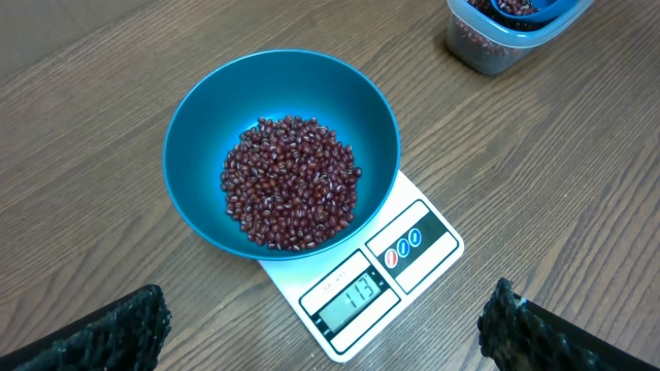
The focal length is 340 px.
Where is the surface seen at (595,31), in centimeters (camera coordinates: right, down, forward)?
(33.0, -19.4, 41.5)

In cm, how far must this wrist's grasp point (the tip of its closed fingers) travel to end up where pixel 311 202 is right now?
17.4

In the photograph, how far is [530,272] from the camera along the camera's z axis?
0.989 ft

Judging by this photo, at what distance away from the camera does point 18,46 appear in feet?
1.24

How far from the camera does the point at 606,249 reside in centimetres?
30.9

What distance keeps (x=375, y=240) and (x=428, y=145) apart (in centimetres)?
12.5

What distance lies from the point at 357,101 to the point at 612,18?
15.58 inches

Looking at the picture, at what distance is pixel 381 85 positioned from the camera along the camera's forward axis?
0.38m

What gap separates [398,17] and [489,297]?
344 mm

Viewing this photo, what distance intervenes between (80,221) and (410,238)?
1.023 ft

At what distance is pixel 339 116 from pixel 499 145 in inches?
7.03

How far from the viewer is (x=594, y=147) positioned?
351mm

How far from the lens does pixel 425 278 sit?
0.937 ft

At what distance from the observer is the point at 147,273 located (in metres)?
0.30

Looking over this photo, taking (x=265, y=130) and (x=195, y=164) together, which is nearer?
(x=195, y=164)

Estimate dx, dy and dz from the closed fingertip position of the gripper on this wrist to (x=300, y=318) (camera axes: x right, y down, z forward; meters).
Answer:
(-0.024, 0.074, 0.175)

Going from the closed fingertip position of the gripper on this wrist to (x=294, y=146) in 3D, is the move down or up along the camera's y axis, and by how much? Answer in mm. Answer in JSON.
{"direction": "up", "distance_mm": 68}

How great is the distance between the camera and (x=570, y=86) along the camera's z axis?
38.2 cm

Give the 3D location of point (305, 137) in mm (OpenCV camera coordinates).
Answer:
(-23, -43, 296)

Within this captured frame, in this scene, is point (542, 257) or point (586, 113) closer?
point (542, 257)

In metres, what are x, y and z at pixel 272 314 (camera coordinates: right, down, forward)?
(-0.050, 0.111, 0.287)

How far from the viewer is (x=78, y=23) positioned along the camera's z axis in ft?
1.31

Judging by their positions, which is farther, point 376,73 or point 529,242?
point 376,73

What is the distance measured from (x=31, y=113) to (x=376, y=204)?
0.40m

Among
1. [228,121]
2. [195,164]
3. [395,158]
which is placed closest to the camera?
[395,158]

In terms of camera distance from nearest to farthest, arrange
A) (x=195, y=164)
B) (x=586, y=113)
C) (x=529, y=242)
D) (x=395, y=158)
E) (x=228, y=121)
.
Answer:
(x=395, y=158) < (x=195, y=164) < (x=228, y=121) < (x=529, y=242) < (x=586, y=113)

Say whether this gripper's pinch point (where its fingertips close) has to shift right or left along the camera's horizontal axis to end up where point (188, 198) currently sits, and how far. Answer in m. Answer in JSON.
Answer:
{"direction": "left", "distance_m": 0.101}
